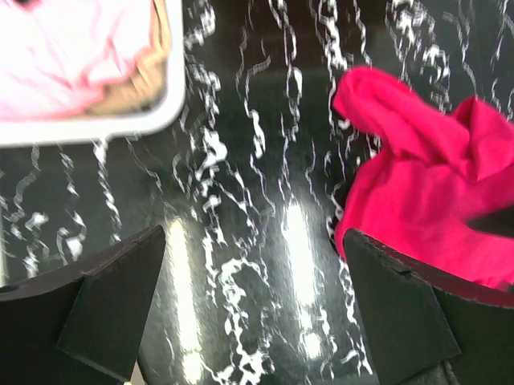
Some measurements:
From the end effector fingertips to the white basket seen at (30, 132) it is 0.21 m.
To bring the tool in line with the red cloth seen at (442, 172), nudge it right.
From the lens, the red cloth is about 0.34 m away.
